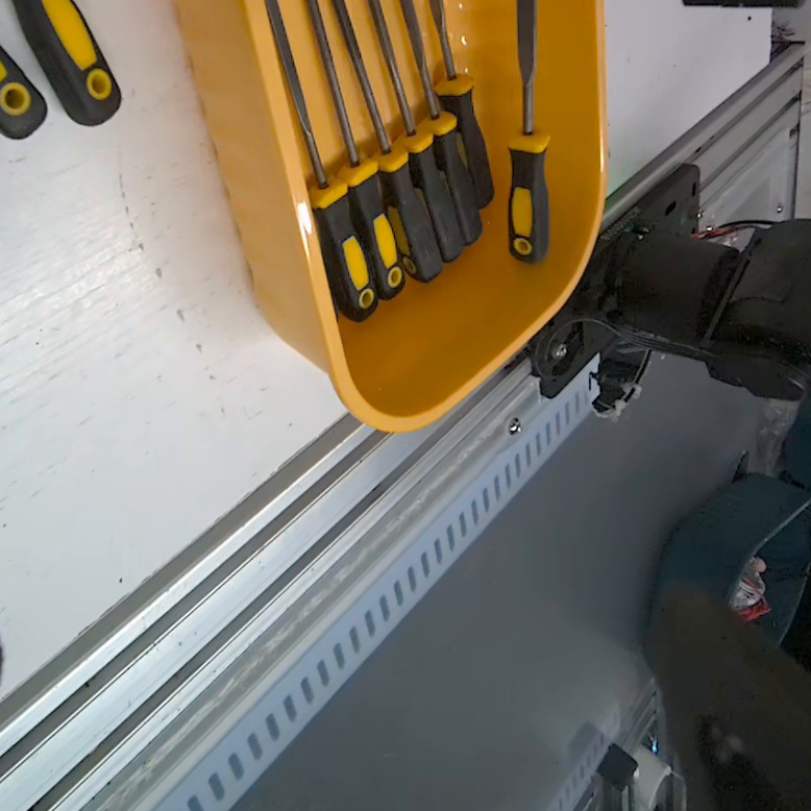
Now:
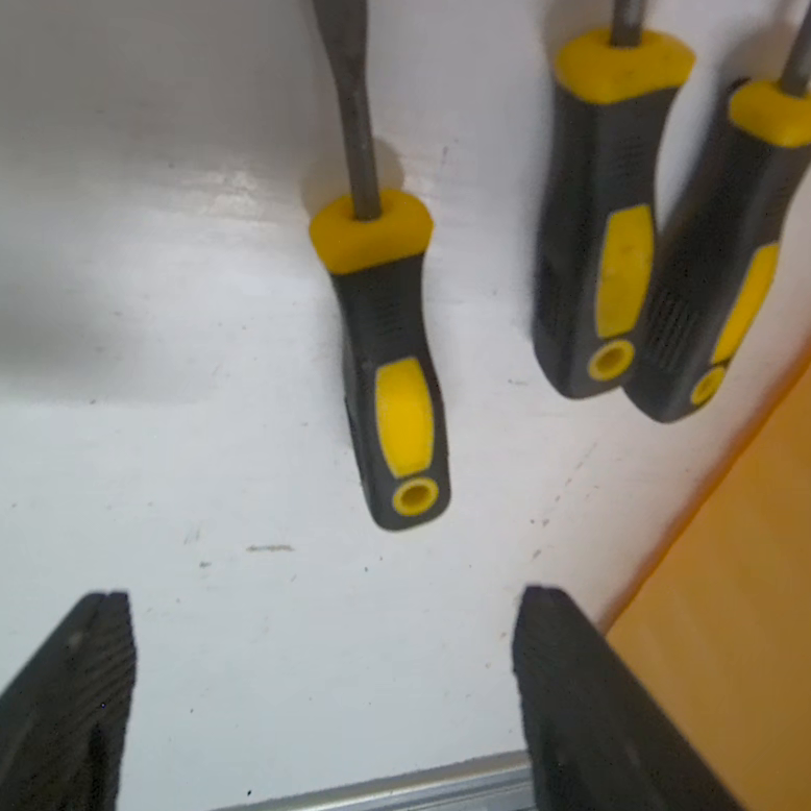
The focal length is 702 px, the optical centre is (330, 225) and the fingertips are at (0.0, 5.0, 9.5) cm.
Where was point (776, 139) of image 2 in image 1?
out of view
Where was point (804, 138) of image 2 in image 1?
out of view
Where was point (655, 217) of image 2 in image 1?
out of view
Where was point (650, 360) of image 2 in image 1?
[55, 88]
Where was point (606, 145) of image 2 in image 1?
out of view
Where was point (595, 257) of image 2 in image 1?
out of view
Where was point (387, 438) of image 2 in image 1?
out of view
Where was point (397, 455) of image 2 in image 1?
out of view
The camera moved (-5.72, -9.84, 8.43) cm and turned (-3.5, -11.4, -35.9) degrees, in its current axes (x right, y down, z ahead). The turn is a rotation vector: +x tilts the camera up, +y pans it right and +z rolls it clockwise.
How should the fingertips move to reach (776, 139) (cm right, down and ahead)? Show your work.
In image 1: out of view, so can't triangulate
Depth ≈ 10.3 cm
Right of the camera = (x - centre x) * depth / focal length = (776 - 330) * 10.3 / 702 = 6.5 cm
Down from the camera = (y - centre y) * depth / focal length = (139 - 225) * 10.3 / 702 = -1.3 cm
Offset = (right, down, depth) - fingertips = (6.5, -1.3, 10.3) - (0.0, 5.0, 9.5) = (6.5, -6.3, 0.8) cm
Between the fingers? no
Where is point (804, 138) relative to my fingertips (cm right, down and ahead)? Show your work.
In image 1: out of view, so can't triangulate
Depth ≈ 10.3 cm
Right of the camera = (x - centre x) * depth / focal length = (804 - 330) * 10.3 / 702 = 7.0 cm
Down from the camera = (y - centre y) * depth / focal length = (138 - 225) * 10.3 / 702 = -1.3 cm
Offset = (right, down, depth) - fingertips = (7.0, -1.3, 10.3) - (0.0, 5.0, 9.5) = (7.0, -6.3, 0.8) cm
Between the fingers? no
